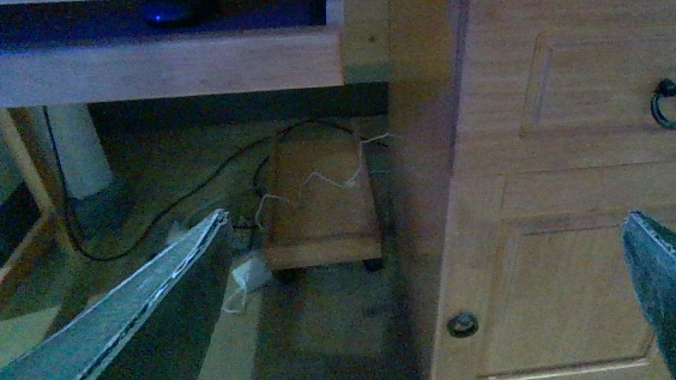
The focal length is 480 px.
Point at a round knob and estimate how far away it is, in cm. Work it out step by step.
Location: (460, 325)
Edge pixels: (446, 324), (478, 324)
Span in the image = 478 - 446 = 32 px
True span: about 4.3 cm
Depth = focal length * true span / span in the image = 480 * 4.3 / 32 = 64.5 cm
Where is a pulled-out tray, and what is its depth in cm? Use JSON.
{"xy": [181, 62], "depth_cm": 37.2}
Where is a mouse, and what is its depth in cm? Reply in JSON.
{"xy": [175, 12], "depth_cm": 36.9}
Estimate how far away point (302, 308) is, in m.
1.030
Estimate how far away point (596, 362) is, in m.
0.688
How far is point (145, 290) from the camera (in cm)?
7.4
